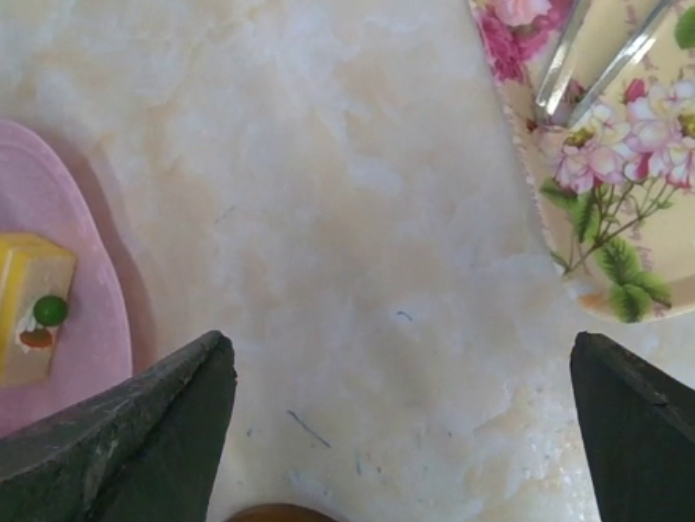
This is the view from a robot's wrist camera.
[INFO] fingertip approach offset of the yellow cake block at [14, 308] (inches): 4
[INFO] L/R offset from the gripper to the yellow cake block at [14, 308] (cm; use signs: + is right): -18
